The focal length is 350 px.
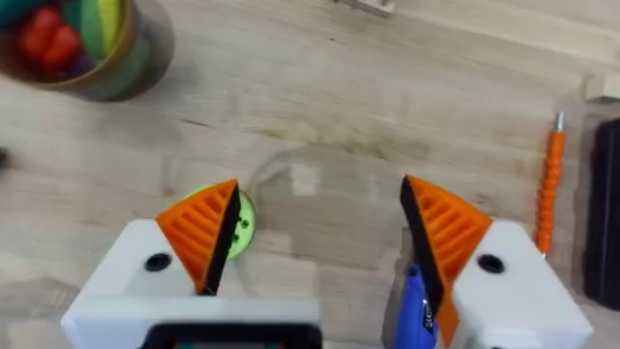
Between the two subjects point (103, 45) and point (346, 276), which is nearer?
point (103, 45)

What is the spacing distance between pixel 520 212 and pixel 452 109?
157 mm

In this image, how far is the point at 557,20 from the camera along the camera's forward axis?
1.513 feet

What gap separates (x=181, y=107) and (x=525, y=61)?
43.4 cm

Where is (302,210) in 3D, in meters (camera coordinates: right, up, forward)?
(-0.014, -0.050, 0.423)

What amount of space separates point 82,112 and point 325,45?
0.292 metres

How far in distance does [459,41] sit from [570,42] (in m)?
0.151

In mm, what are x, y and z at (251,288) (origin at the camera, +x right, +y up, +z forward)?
(-74, -139, 415)

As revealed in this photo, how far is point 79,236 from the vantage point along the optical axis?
0.399 metres

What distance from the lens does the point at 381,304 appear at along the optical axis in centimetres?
42.8

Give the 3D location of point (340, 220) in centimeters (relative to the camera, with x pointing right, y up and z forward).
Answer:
(3.1, -6.2, 42.7)

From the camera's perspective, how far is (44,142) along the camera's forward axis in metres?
0.399

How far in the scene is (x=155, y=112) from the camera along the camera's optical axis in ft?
1.348

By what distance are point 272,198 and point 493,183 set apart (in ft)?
0.908

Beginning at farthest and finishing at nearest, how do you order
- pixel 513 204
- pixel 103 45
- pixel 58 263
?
pixel 513 204 > pixel 58 263 > pixel 103 45

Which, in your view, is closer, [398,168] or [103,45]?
[103,45]

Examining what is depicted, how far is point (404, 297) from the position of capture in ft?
1.339

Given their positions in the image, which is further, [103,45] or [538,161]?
[538,161]

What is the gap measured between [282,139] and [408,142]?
155mm

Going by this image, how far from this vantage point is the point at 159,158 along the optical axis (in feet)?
1.344

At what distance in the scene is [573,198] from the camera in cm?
45.6

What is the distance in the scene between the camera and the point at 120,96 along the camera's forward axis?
1.334ft

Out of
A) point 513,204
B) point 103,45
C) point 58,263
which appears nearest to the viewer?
point 103,45
